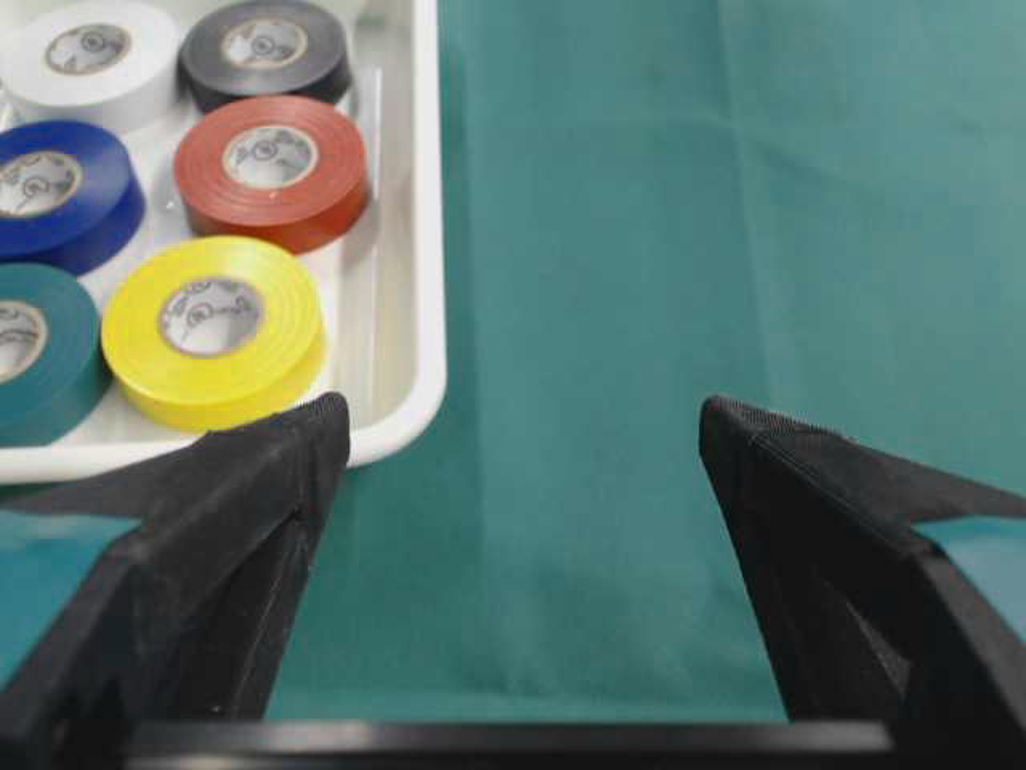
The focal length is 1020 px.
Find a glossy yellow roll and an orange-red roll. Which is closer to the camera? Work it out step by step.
Glossy yellow roll: at (212, 328), depth ≈ 37.6 cm
Orange-red roll: at (273, 167), depth ≈ 42.5 cm
Compare the depths: 37.6 < 42.5
Closer: glossy yellow roll
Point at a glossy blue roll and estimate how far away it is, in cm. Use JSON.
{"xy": [72, 236], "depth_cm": 37.7}
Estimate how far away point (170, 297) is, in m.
0.360
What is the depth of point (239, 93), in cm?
42.3
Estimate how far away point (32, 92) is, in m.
0.426
